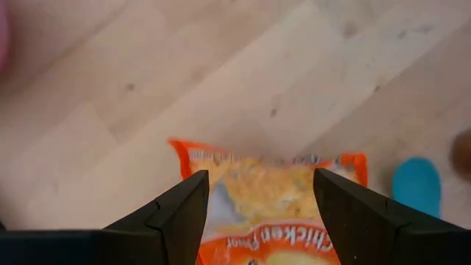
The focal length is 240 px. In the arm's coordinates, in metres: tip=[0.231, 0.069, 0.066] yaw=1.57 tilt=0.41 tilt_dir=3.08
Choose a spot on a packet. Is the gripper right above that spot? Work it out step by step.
Packet: at (266, 229)
Going straight down, the gripper lands at: (253, 170)
Gap right in the image: about 0.007 m
Gap up in the image: about -0.033 m
Image right, in the arm's axes = (cos(yaw), sin(yaw)) = (cos(1.57), sin(1.57)) = (0.001, 1.000)
Image up, in the arm's axes = (-sin(yaw), cos(yaw)) = (-1.000, 0.001)
Move = gap right * image right + gap up * image up = 0.007 * (0.001, 1.000) + (-0.033) * (-1.000, 0.001) = (0.033, 0.007) m
Target = tip + move = (0.231, 0.069) + (0.033, 0.007) = (0.264, 0.076) m
Distance to move = sqrt(0.033^2 + 0.007^2) = 0.034 m
Lined up (within 0.02 m)? 0.034 >= 0.02, so no
